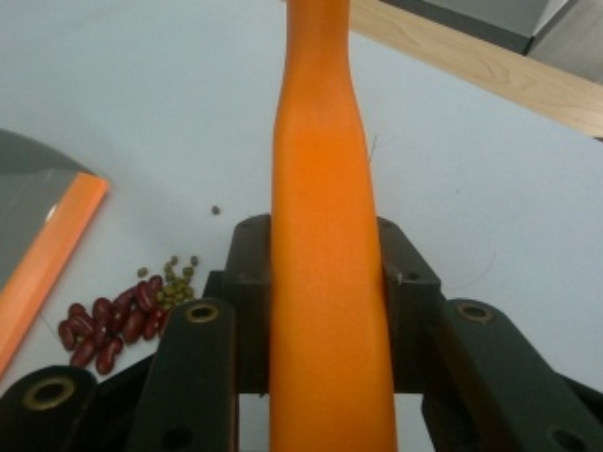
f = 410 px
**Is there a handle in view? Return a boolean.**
True

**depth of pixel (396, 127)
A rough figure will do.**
About 11 inches.

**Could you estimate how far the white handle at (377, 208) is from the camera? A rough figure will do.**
I can't tell, because I don't see any white handle.

